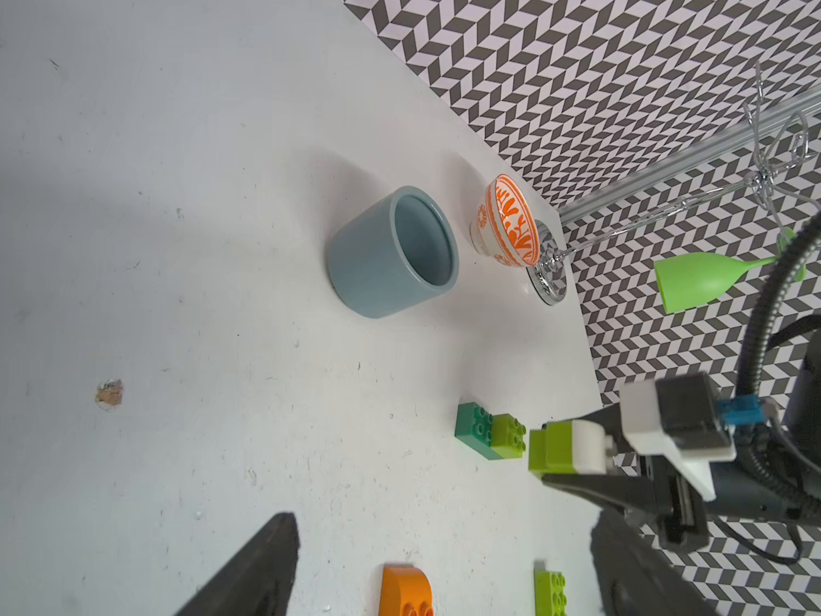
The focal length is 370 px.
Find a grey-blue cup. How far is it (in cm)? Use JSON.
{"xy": [393, 252], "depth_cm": 24.4}
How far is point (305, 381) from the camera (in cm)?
24.7
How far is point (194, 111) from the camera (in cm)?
23.6
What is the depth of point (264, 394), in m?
0.22
